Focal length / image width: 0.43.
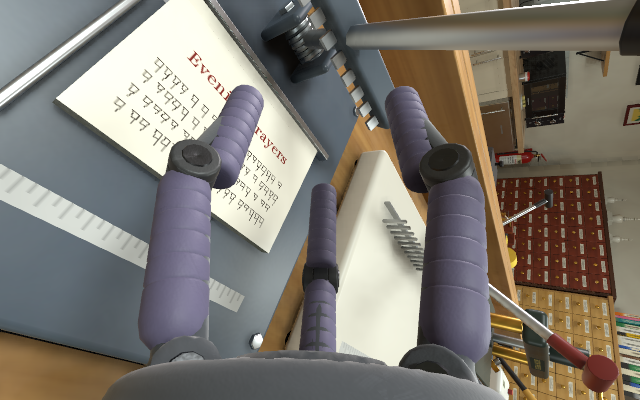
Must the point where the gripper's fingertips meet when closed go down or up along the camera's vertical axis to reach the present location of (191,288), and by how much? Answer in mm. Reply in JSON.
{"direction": "down", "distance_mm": 41}

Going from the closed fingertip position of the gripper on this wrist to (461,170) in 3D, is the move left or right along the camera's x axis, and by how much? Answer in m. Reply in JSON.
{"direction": "right", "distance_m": 0.035}

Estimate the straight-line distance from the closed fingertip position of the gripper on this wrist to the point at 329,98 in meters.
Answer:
0.19

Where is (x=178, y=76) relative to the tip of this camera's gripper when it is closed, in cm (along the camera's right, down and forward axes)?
(-8.3, -4.9, 3.9)

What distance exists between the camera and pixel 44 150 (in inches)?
5.05

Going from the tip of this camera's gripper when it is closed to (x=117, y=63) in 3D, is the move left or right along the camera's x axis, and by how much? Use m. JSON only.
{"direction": "left", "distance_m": 0.102}

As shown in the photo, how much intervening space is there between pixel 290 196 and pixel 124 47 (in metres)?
0.14

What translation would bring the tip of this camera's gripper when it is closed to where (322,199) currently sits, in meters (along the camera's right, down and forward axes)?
(0.000, 0.022, 0.021)

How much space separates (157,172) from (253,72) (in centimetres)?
10.2

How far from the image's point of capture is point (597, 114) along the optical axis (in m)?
2.59

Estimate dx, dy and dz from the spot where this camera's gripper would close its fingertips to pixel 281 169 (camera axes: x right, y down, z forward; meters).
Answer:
(-0.032, -0.002, 0.104)

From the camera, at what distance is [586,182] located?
2622 mm

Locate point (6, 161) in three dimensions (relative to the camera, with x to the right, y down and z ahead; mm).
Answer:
(-129, -16, 119)

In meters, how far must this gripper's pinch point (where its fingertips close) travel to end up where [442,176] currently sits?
0.06

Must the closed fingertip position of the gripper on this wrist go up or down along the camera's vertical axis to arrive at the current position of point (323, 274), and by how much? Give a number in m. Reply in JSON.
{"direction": "down", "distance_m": 0.056}

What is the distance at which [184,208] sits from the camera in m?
0.07

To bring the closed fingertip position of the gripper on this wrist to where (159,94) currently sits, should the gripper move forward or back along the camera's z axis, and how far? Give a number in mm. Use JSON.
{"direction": "forward", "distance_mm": 31}

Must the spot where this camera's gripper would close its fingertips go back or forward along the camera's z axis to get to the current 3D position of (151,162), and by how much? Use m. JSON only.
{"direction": "forward", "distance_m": 0.028}

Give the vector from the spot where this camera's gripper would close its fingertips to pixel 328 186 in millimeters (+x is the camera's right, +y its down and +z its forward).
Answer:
(3, 15, 28)

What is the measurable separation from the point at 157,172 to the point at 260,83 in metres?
0.10
